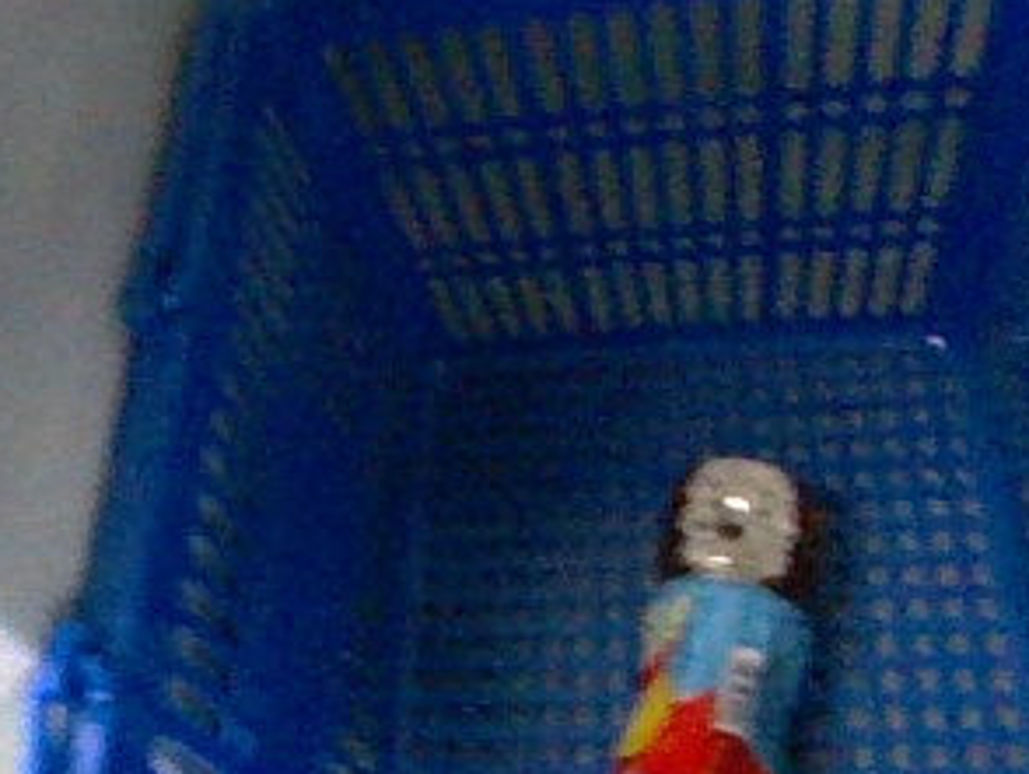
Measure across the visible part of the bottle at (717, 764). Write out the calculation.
Physical size ≈ 6.1 cm
Opposite edges: (619, 754), (783, 772)
Apparent size = √((783 - 619)² + (772 - 754)²) = 165 px
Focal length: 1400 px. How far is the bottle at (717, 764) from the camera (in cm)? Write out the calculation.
Depth = focal length · physical size / apparent size = 1400 · 6.1 / 165 = 51.8 cm
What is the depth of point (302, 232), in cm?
55.9
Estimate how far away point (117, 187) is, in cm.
48.1
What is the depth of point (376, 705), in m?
0.60
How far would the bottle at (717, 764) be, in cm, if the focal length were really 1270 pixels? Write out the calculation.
Depth = focal length · physical size / apparent size = 1270 · 6.1 / 165 = 47.0 cm
